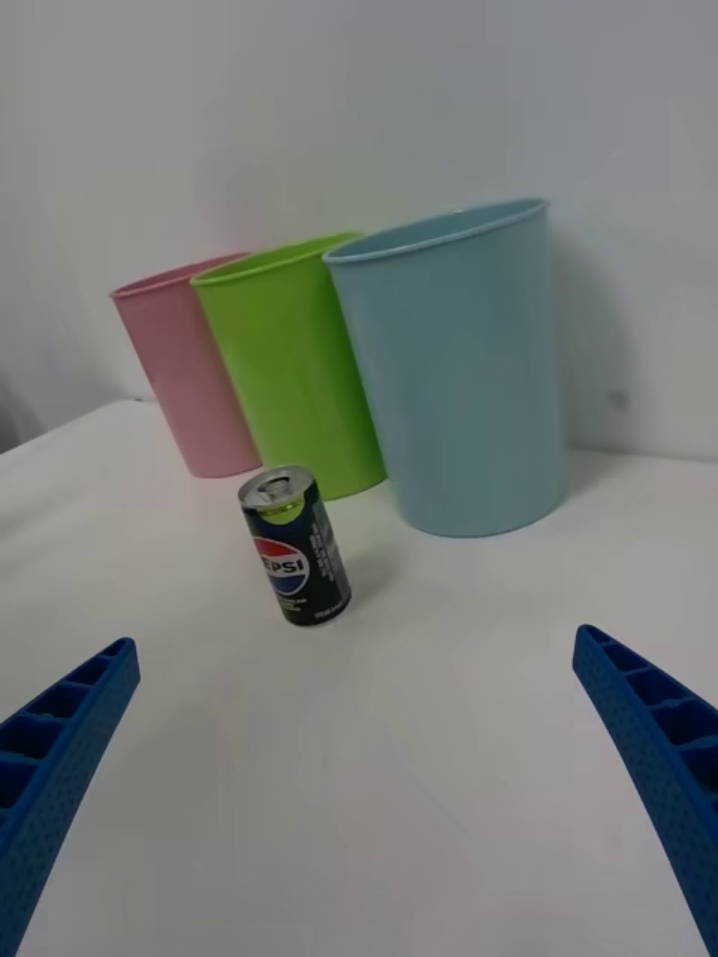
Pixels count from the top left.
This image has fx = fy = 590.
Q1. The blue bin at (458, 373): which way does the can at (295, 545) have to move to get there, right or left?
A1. right

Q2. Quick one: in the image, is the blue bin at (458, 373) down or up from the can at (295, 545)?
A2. up

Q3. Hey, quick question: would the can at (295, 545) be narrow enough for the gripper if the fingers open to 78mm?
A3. yes

